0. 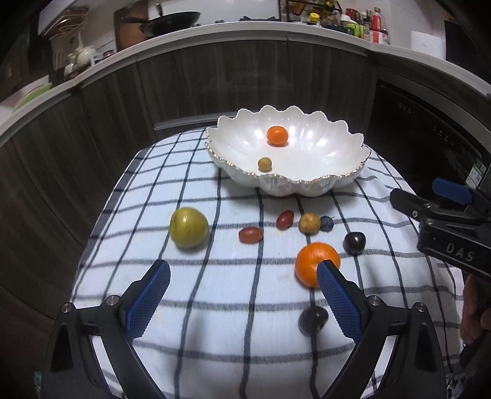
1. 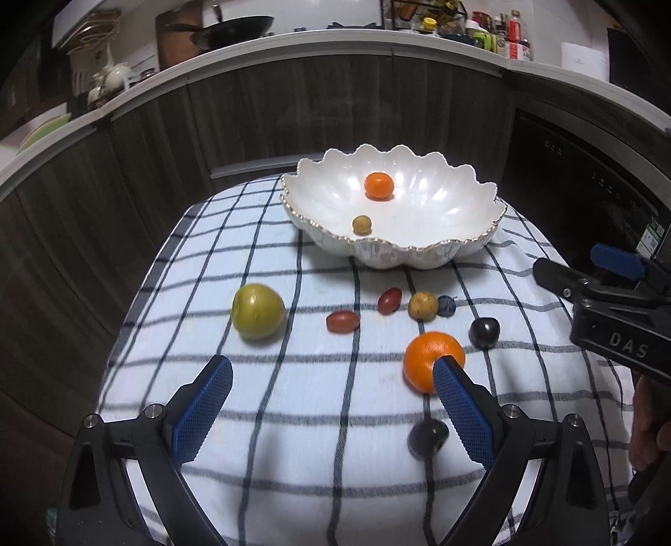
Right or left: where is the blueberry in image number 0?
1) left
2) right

2)

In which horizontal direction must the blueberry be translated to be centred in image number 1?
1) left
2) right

1)

